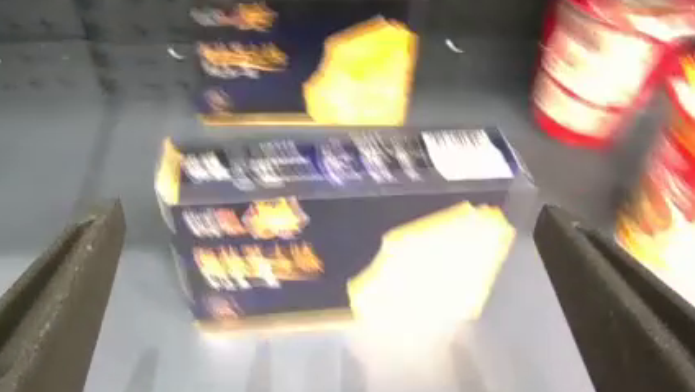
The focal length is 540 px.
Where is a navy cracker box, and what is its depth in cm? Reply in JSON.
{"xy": [343, 225], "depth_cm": 24.1}
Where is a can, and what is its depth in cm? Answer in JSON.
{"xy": [638, 5], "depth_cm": 34.7}
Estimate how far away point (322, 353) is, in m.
0.292
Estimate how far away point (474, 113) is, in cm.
43.7
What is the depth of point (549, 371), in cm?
28.9
